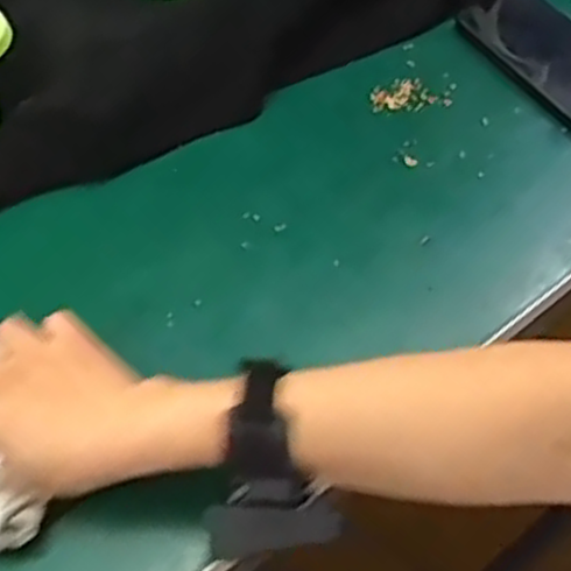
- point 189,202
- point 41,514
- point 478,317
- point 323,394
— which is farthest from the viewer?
point 189,202

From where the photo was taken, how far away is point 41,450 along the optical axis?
1.571ft

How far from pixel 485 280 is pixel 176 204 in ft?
0.711

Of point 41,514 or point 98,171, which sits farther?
point 98,171

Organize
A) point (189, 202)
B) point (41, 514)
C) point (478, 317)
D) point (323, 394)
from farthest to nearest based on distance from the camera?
point (189, 202)
point (478, 317)
point (41, 514)
point (323, 394)

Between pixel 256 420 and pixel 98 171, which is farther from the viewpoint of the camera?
pixel 98 171

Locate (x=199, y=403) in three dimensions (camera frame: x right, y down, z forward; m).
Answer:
(-0.042, 0.058, 0.466)

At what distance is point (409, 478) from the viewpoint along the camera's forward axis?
0.434 meters

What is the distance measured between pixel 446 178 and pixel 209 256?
174 millimetres

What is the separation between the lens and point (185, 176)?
650 millimetres

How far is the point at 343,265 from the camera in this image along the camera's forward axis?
0.592 metres

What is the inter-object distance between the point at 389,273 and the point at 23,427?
23.9 centimetres

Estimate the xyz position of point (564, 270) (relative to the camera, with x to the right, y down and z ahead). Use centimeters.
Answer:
(18.1, -0.9, 58.0)

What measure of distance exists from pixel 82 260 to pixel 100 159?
10.6 cm

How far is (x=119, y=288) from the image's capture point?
59.8cm

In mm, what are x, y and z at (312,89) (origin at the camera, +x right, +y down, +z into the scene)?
(21, -152, 695)

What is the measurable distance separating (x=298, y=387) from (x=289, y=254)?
0.170 metres

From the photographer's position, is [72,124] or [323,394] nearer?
[323,394]

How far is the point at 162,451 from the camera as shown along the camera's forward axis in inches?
18.44

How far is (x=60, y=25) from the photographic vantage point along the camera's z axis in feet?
2.191

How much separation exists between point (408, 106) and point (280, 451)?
1.057 feet

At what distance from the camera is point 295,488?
47.0 centimetres

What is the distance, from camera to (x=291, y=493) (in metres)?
0.470
